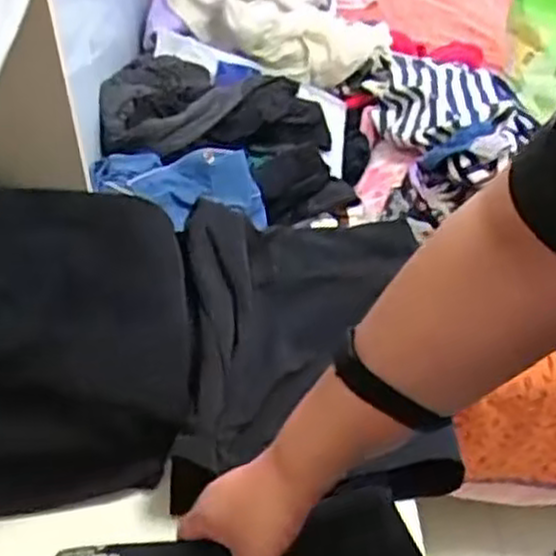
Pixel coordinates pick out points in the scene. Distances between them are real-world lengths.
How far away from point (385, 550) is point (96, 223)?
0.44 meters

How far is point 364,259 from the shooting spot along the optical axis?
94.4 cm

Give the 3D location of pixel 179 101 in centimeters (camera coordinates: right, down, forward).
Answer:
(-16.7, -29.9, 128.5)

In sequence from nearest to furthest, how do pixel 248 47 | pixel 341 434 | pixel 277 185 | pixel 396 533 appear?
1. pixel 341 434
2. pixel 396 533
3. pixel 277 185
4. pixel 248 47

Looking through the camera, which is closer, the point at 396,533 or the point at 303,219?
the point at 396,533

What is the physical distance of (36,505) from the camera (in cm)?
72.2

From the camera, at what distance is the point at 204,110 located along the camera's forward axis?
1.30 meters

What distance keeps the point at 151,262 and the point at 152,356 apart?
0.341ft

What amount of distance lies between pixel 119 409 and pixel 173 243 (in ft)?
0.63

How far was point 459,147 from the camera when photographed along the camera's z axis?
122.3 centimetres

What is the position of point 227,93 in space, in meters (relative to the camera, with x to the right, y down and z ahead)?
(-0.090, -0.328, 1.351)

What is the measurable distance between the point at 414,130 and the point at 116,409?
79.7 centimetres

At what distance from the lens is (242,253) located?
87.9 centimetres

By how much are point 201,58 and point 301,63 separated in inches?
7.91

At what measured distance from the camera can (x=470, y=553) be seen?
4.954ft

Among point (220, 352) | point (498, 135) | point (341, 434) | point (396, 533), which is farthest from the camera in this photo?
point (498, 135)

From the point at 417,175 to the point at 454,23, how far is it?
1097mm

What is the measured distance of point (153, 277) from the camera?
82.8cm

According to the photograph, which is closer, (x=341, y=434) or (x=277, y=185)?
(x=341, y=434)

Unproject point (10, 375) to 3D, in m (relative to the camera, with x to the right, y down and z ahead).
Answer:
(-0.259, 0.094, 0.738)

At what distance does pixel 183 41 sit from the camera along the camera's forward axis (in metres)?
1.52

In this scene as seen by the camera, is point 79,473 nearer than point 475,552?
Yes

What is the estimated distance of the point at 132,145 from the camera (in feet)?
3.88
